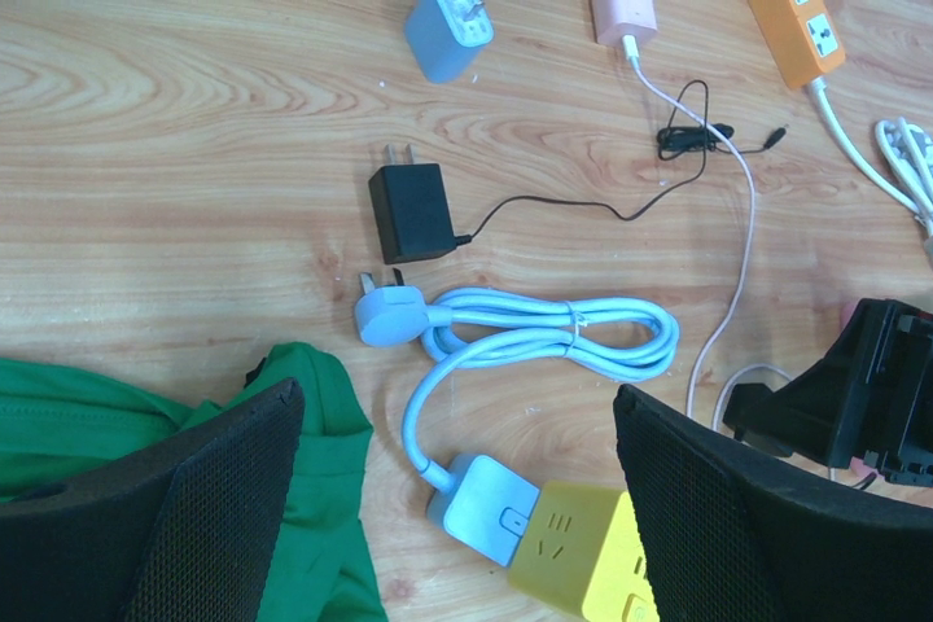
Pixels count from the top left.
Which of the plug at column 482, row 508 or the black adapter sits with a smaller gap to the image's upper border?
(a) the black adapter
(b) the plug
=> a
Someone directly in front of the camera, looking back at it, wants to face the green cloth at column 9, row 424. Should they turn right or left?
(a) right
(b) left
=> a
